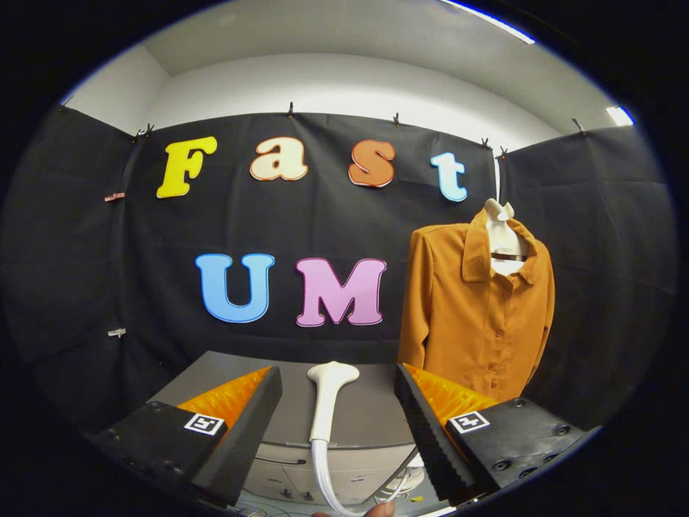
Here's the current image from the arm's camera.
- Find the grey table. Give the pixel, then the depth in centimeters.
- <364, 413>, 35.6cm
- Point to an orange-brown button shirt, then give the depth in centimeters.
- <475, 316>, 40.2cm
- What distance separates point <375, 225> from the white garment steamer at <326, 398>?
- roughly 75.9cm
